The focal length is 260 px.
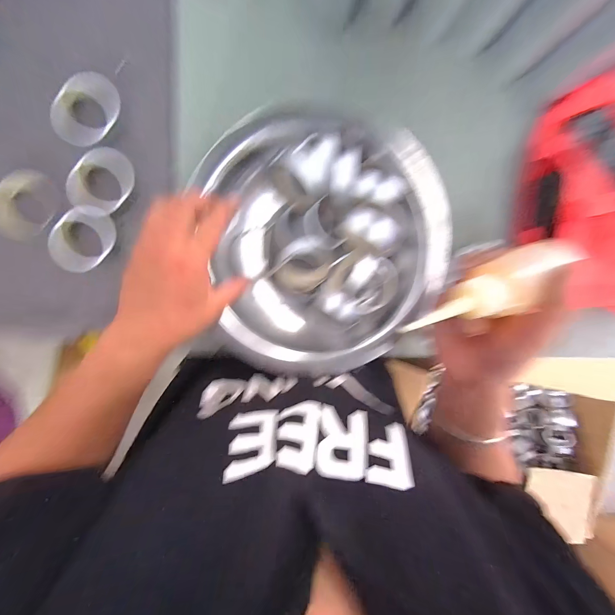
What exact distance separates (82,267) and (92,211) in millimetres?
76

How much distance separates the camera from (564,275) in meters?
0.186

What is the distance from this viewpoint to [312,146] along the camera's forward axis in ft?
0.957

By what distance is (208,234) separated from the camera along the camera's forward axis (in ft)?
0.785

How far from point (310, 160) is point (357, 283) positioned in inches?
5.86

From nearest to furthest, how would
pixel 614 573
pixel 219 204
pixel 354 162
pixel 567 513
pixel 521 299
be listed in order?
pixel 521 299 → pixel 219 204 → pixel 354 162 → pixel 567 513 → pixel 614 573

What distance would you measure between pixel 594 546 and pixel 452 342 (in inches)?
59.99

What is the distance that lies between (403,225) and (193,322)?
27.9 cm

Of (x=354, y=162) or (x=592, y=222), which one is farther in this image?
(x=592, y=222)

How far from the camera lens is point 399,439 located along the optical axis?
247mm

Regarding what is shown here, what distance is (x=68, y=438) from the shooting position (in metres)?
0.229

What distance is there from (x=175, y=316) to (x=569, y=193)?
48.4 centimetres

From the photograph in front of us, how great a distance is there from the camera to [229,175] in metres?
0.309

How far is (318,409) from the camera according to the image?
0.827 feet

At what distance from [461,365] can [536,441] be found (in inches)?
39.58

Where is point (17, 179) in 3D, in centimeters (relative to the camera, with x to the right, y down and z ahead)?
(-34.9, -15.5, 31.4)

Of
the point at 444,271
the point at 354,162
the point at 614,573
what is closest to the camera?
the point at 354,162

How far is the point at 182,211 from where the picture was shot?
0.778ft

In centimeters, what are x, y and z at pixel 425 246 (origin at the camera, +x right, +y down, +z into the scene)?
(15.1, -7.9, 33.4)

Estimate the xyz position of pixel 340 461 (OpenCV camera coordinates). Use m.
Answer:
(0.030, 0.139, 0.234)

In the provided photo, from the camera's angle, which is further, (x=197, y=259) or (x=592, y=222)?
(x=592, y=222)

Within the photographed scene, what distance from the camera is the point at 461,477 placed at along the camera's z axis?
0.893 feet

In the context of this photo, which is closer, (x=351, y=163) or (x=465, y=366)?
(x=465, y=366)
